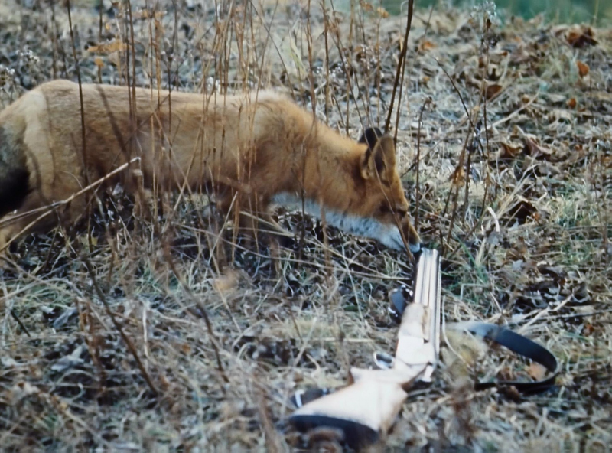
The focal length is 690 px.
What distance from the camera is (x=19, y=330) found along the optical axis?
3713 mm

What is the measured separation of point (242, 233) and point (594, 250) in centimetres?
251

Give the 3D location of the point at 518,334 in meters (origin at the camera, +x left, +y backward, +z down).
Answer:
(-1.10, -3.55, 0.56)

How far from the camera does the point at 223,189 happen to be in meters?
4.80

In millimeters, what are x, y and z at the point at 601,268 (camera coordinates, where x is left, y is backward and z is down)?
(-1974, -4578, 283)

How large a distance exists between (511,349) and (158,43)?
269cm

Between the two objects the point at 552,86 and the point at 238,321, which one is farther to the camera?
the point at 552,86

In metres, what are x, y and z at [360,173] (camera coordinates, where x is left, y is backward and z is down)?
(-0.41, -5.17, -0.40)

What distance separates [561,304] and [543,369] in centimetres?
69

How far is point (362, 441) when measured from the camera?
2439mm

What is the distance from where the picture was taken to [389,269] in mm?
4785

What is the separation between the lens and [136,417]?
9.81 ft

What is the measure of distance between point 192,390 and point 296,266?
68.3 inches

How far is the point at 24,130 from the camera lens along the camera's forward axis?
4.65 metres

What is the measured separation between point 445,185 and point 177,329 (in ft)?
9.50

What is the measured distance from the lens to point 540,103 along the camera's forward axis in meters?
7.45

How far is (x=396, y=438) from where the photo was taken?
111 inches

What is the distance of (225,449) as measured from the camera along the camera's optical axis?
279 centimetres

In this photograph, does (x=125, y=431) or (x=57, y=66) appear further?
(x=57, y=66)

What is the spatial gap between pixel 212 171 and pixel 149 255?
89 centimetres

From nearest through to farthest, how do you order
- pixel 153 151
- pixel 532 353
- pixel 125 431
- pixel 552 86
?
pixel 125 431 < pixel 532 353 < pixel 153 151 < pixel 552 86

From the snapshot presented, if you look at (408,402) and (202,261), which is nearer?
(408,402)

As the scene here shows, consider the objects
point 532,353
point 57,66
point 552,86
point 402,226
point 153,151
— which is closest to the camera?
point 532,353
